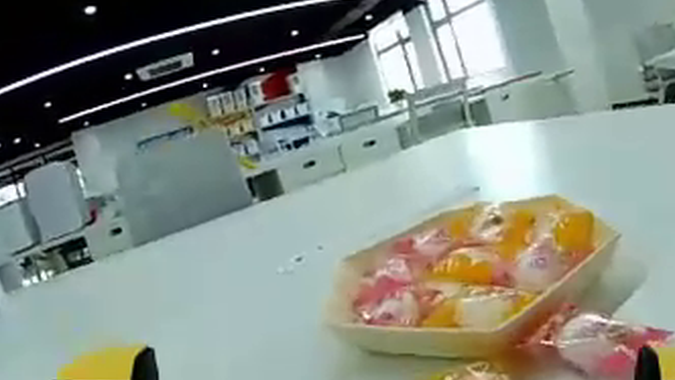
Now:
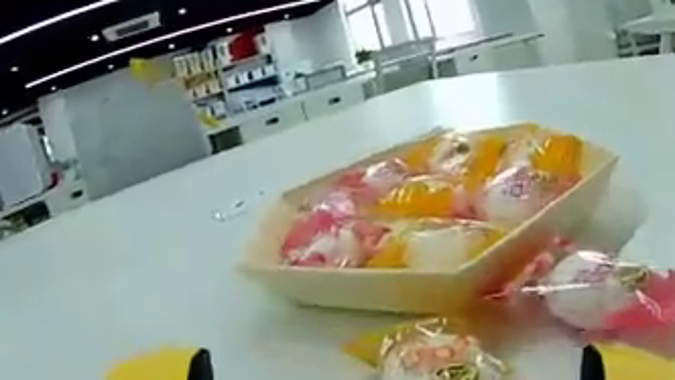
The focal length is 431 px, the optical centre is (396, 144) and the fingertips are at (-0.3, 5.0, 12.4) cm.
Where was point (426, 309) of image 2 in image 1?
[473, 355]
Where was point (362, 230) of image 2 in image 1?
[419, 292]
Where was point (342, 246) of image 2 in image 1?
[405, 307]
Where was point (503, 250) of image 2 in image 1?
[529, 314]
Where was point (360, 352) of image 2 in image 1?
out of view
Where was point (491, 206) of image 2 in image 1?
[520, 274]
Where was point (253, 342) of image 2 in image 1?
[335, 379]
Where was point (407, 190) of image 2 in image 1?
[454, 260]
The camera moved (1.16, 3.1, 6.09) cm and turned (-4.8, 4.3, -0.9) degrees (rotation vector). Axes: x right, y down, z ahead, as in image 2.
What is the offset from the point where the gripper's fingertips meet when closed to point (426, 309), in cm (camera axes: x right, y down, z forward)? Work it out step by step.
In image 1: (473, 355)
Lens distortion: too large to triangulate
Depth by eye ≈ 15.9 cm
Right of the camera ≈ 1.2 cm
Down from the camera ≈ 6.4 cm
Offset = (right, down, depth) − fingertips = (1.2, 6.4, 15.9) − (-0.3, 5.0, 12.4) = (1.5, 1.4, 3.5) cm
Is that point where the fingertips would close? no
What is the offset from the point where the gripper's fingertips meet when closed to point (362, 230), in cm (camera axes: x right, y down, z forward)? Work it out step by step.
In image 1: (419, 292)
Lens distortion: too large to triangulate
Depth by eye ≈ 21.7 cm
Right of the camera = (x − centre x) × depth / focal length = (362 − 396) × 21.7 / 431 = -1.7 cm
Down from the camera = (y − centre y) × depth / focal length = (230 − 144) × 21.7 / 431 = 4.3 cm
Offset = (right, down, depth) − fingertips = (-1.7, 4.3, 21.7) − (-0.3, 5.0, 12.4) = (-1.4, -0.7, 9.3) cm
Is that point where the fingertips would close? no
